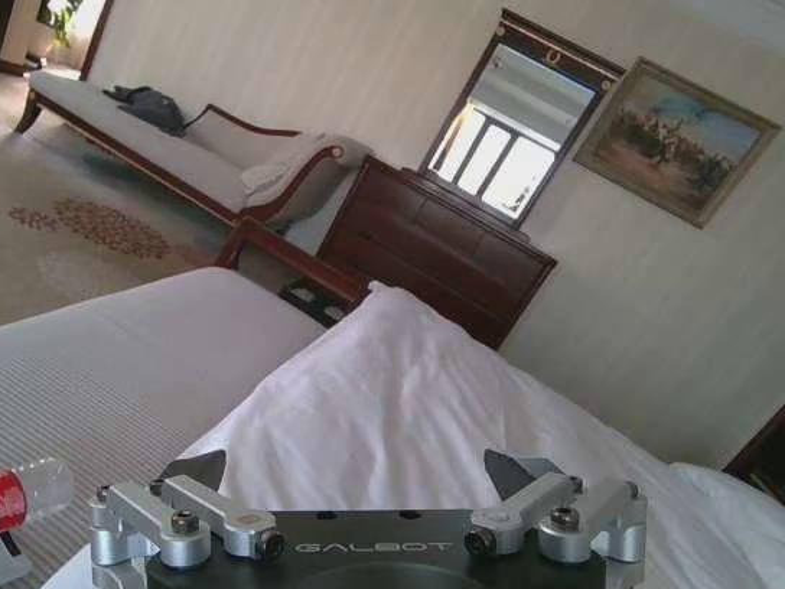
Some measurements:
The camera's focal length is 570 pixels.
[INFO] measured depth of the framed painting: 3.12 meters
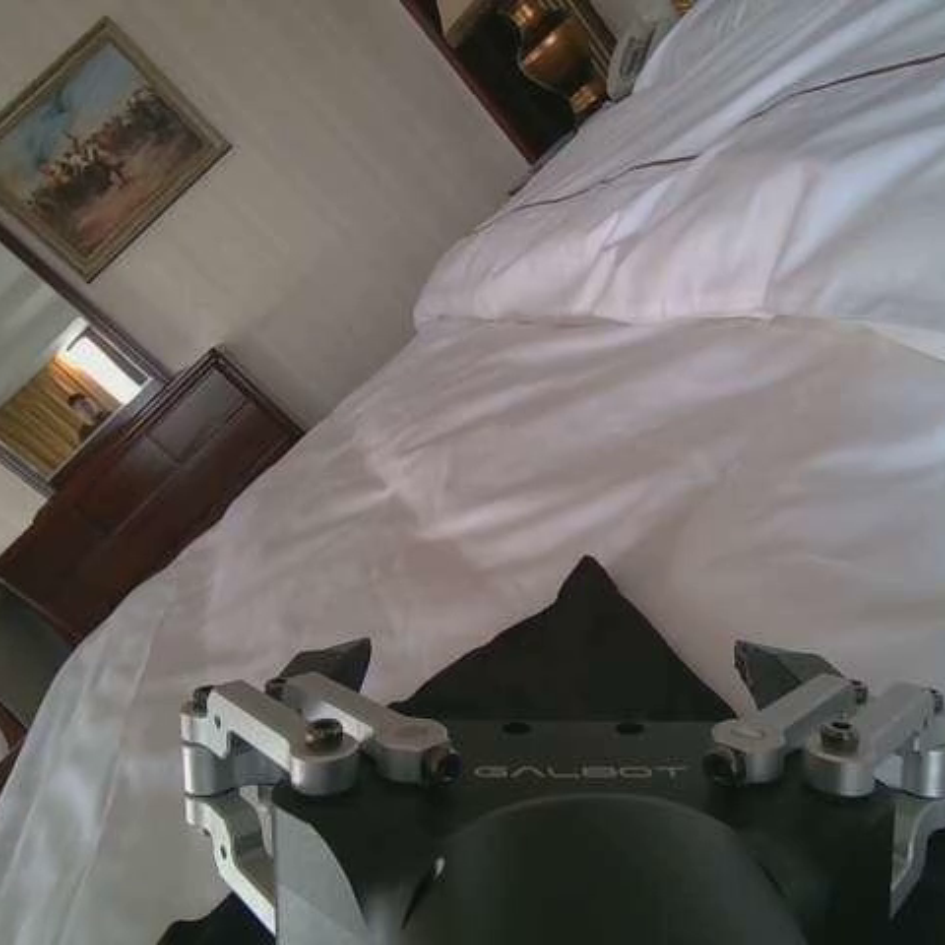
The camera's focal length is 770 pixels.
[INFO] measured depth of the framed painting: 3.03 meters
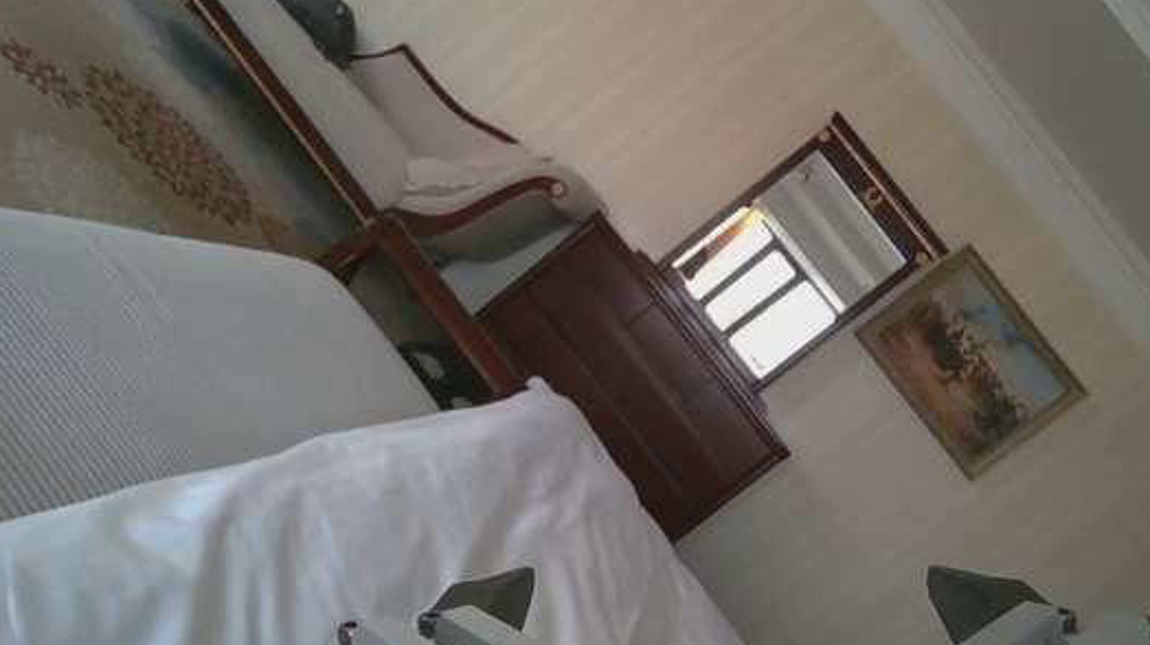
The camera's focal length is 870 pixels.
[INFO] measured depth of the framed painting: 3.67 meters
